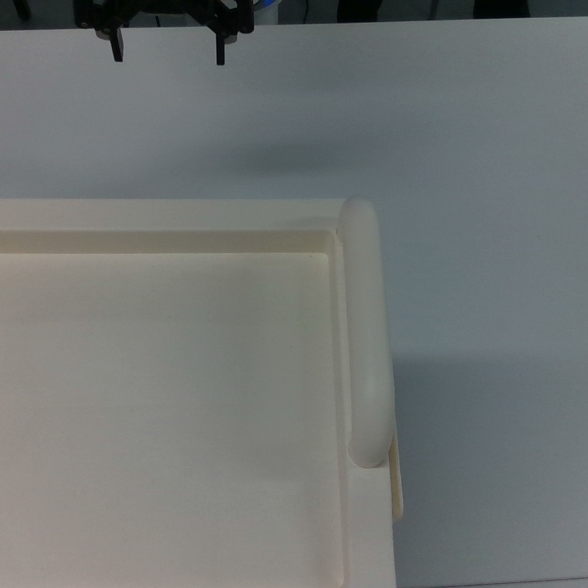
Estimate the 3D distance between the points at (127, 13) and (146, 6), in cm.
2.1
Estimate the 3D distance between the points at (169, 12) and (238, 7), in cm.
5.9
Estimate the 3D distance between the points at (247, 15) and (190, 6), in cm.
5.0
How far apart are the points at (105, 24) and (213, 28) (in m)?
0.09
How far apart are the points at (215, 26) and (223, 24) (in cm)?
0.7
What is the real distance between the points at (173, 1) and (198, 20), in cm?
2.9
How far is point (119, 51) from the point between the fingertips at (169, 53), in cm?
4.6
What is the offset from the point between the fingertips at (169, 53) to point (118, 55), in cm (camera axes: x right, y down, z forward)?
-4.4, 0.7, -1.6
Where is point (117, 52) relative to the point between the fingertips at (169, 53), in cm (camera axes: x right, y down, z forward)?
-4.4, 0.5, -1.9
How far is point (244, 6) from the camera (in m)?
0.61
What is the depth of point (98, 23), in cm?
63.1
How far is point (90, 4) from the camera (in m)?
0.60
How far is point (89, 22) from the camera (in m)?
0.62
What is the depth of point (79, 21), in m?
0.62
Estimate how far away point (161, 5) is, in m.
0.61
